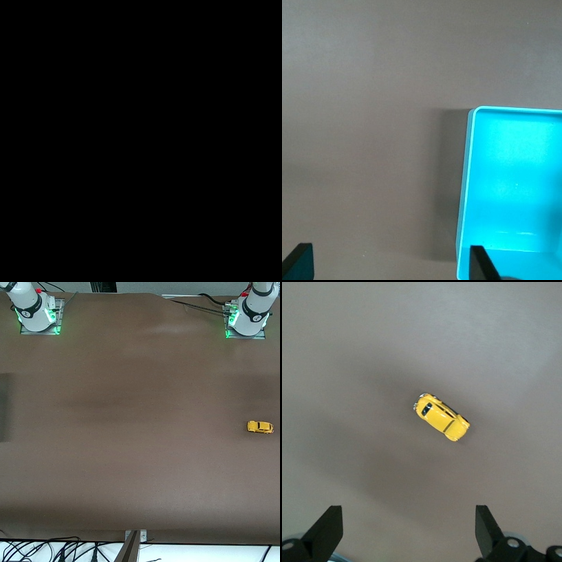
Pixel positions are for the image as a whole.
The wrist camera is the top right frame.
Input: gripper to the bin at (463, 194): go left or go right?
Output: Right, judging by the image.
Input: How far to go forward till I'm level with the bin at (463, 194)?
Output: 31.3cm from the fingertips.
